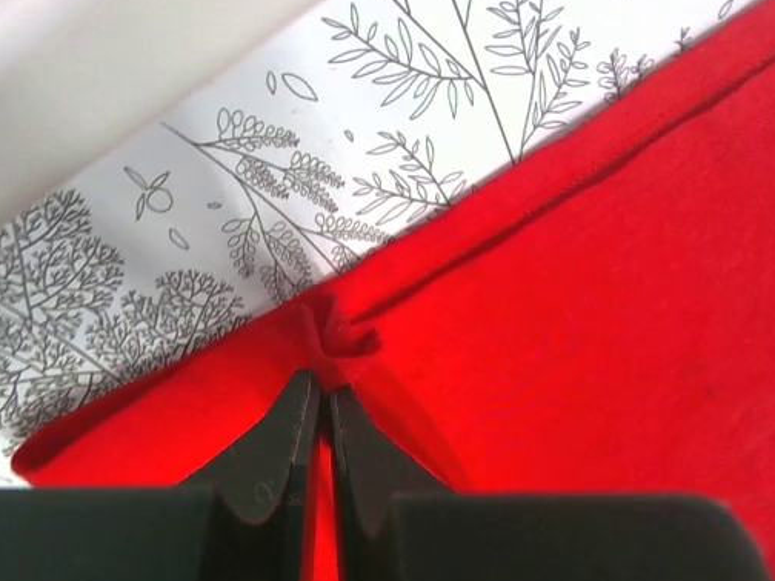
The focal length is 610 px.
Operator: Is the red cloth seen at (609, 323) inside 53 mm of the manipulator's finger tips?
Robot: no
